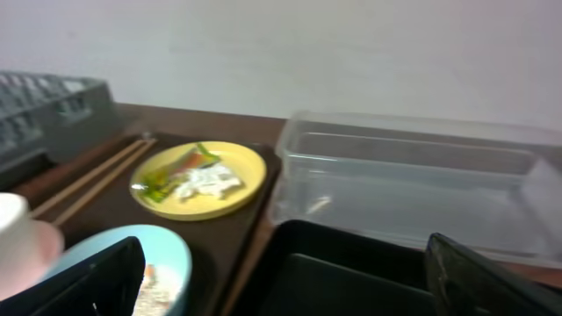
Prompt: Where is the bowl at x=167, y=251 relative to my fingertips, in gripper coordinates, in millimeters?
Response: Left: 109 millimeters, down: 127 millimeters, forward: 140 millimeters

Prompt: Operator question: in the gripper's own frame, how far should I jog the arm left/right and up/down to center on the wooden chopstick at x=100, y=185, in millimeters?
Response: Left: 259 millimeters, down: 137 millimeters

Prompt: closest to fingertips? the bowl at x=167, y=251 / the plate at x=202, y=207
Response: The bowl

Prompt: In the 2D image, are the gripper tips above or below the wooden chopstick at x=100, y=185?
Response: Below

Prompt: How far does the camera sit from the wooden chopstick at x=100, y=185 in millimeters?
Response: 409 millimeters

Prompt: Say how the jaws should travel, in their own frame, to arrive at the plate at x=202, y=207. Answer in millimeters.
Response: Left: 99 millimeters, down: 140 millimeters, forward: 232 millimeters

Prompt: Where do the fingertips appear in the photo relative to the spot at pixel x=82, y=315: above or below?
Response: Above

